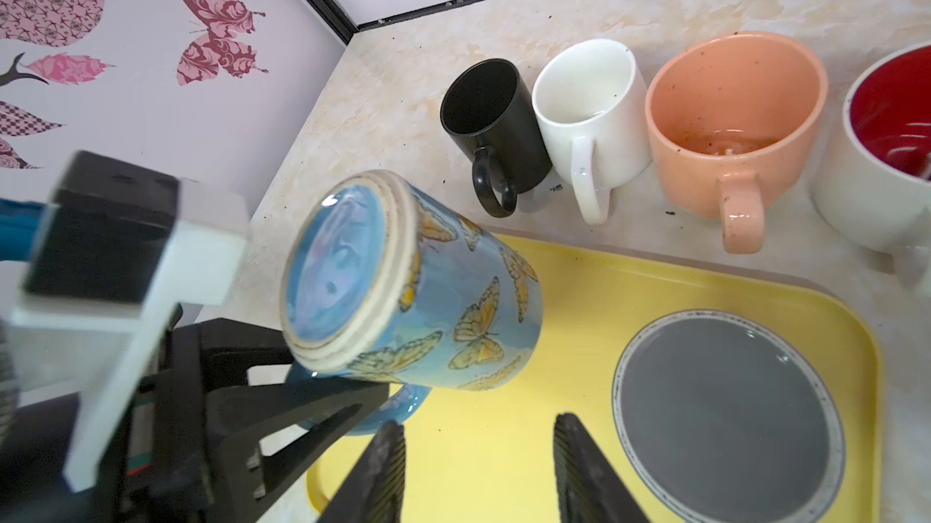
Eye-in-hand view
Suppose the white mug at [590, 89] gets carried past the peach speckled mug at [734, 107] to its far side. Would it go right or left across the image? right
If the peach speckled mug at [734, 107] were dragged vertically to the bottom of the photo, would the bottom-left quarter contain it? no
